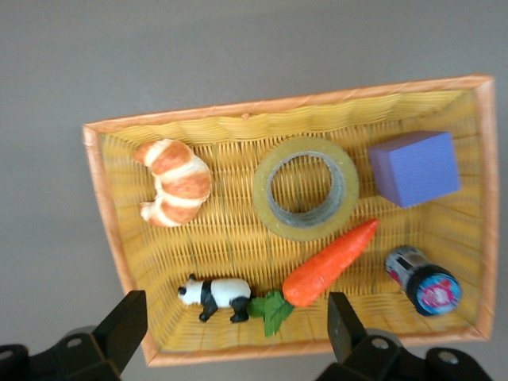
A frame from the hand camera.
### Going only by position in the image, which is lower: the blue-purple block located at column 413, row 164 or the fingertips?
The fingertips

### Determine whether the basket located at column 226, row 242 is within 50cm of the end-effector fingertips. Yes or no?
Yes

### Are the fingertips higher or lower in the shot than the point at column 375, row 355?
Higher

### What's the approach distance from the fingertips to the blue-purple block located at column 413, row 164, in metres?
0.145

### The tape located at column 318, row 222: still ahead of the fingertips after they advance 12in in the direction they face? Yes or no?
No

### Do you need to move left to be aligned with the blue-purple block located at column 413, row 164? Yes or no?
No

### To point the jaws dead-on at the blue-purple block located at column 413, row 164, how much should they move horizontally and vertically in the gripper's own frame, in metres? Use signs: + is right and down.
(0.165, -0.079)

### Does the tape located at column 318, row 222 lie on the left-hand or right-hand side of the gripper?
right

